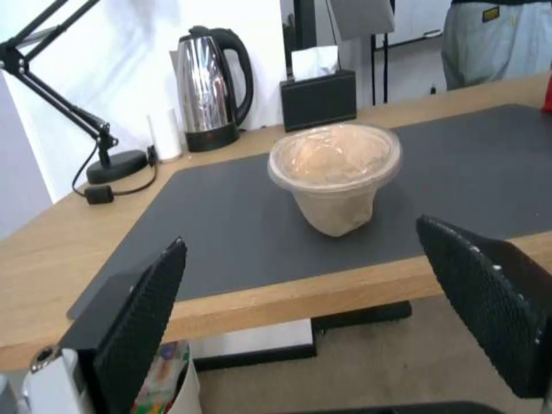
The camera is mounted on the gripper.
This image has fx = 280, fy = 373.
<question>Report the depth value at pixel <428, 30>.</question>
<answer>Approximately 105.2 inches.</answer>
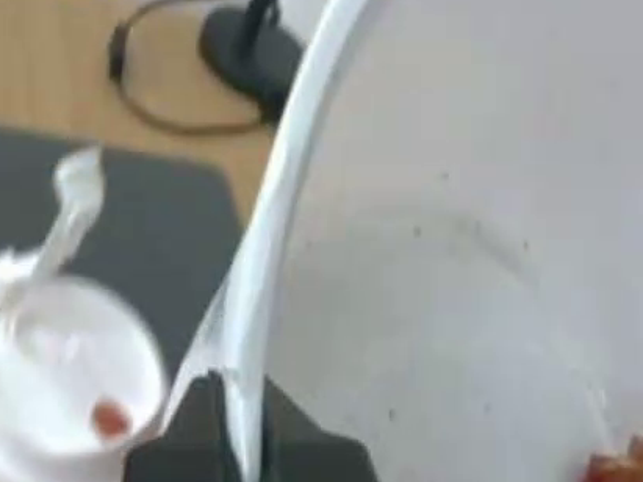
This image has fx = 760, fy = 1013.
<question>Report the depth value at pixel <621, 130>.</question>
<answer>Approximately 9.0 inches.</answer>
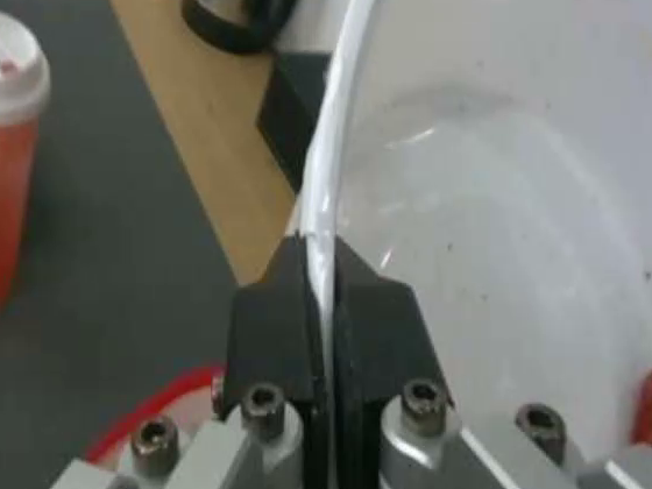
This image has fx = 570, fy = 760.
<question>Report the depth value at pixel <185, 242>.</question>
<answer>Approximately 25.1 inches.</answer>
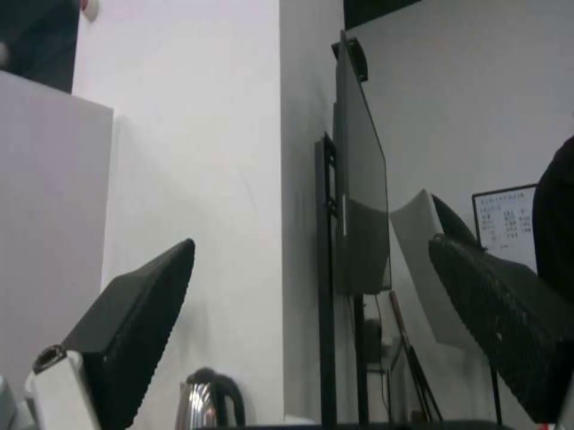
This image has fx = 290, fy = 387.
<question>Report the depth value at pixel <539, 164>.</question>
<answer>Approximately 105.5 inches.</answer>
